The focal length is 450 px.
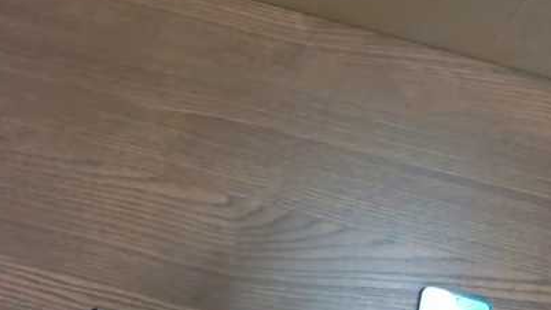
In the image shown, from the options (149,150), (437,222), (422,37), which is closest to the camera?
(437,222)

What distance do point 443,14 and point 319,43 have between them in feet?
0.494

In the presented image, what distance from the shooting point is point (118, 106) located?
0.534 metres

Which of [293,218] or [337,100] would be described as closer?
[293,218]

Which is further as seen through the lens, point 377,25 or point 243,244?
point 377,25

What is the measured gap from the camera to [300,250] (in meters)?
0.473

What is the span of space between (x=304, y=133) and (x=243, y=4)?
0.629ft

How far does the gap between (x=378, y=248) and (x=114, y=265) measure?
0.276 m

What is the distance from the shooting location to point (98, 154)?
513mm

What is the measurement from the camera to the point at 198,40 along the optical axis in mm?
566

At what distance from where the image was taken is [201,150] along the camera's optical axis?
0.515 m

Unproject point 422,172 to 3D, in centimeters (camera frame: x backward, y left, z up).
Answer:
(-50.4, -17.0, -2.0)

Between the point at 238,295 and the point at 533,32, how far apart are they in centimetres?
43.9

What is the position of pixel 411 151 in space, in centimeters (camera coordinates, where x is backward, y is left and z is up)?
(-51.2, -16.0, 0.4)

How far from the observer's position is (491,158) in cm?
50.8

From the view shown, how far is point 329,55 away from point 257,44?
0.089 m

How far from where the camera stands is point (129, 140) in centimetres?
51.8

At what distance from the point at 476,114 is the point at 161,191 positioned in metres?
0.380

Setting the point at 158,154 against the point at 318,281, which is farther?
the point at 158,154

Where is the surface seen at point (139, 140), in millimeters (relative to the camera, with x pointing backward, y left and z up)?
(-518, 151, 15)

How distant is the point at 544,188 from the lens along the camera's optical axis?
1.619 ft

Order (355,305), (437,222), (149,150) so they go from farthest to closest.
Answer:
(149,150), (437,222), (355,305)

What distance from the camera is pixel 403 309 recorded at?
17.64 inches
